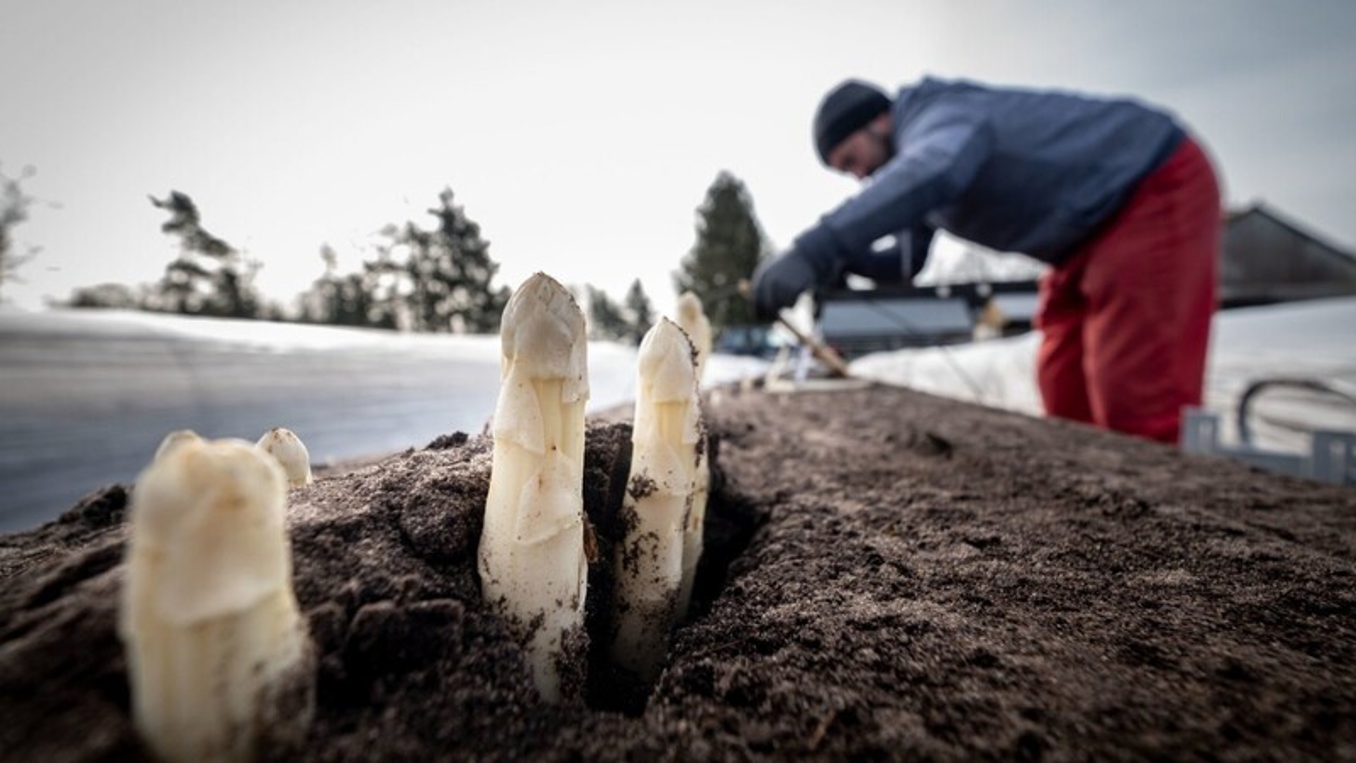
In this picture, how far from the camera is the blue jacket? roughly 1.38 m
how big is the blue jacket lengthwise roughly 0.94 m
How far is the blue jacket located at (990, 177) to the red trousers located at (1138, 307)? roughly 0.45 m
For my lab report, what is the width of the red trousers? roughly 0.40 m
